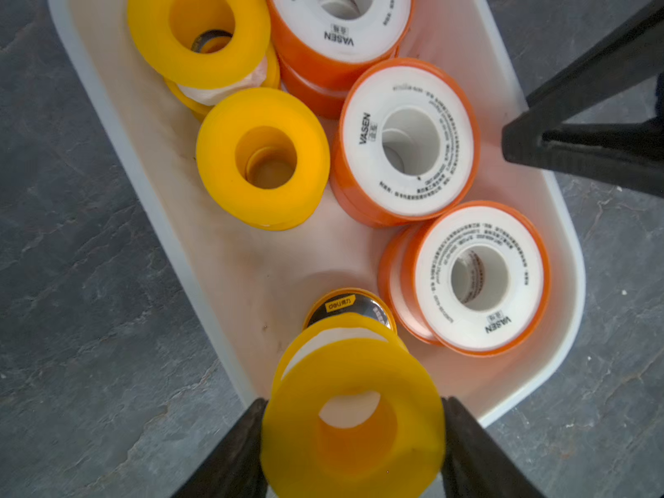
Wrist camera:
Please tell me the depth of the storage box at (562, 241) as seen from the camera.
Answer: 12.5 centimetres
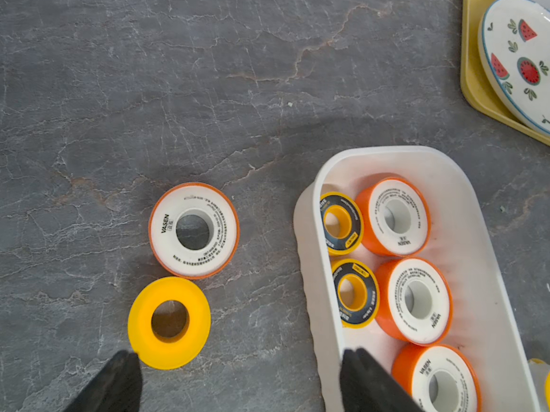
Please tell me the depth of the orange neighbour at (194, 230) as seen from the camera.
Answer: 27.0 centimetres
